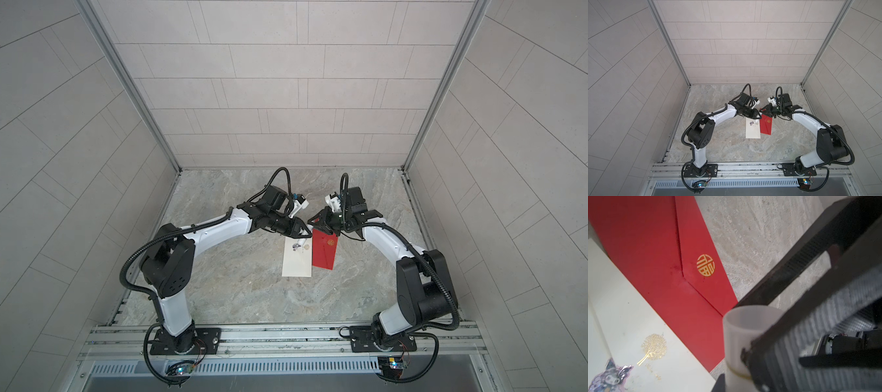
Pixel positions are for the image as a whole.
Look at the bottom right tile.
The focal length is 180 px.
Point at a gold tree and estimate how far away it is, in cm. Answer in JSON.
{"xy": [653, 349], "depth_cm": 17.7}
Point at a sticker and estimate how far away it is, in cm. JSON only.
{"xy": [609, 383], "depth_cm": 15.4}
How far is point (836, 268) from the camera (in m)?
0.057
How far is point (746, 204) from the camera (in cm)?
29.0
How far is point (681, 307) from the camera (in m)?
0.201
